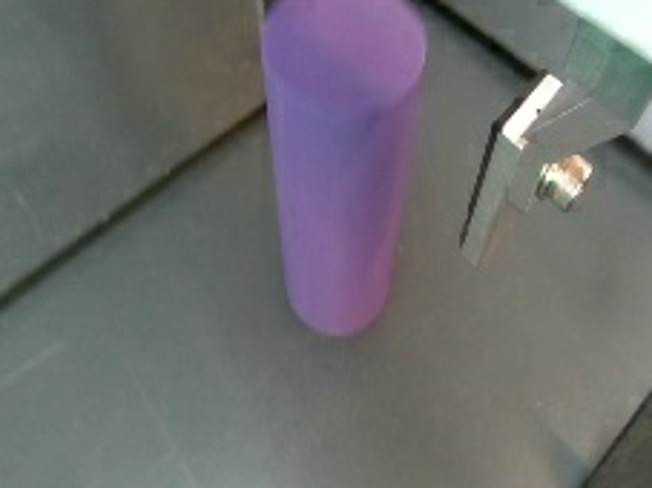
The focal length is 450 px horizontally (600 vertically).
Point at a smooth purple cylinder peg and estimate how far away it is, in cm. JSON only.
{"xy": [343, 55], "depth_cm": 13.0}
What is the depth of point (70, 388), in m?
0.184
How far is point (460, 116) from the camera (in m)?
0.267
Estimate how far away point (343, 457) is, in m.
0.175
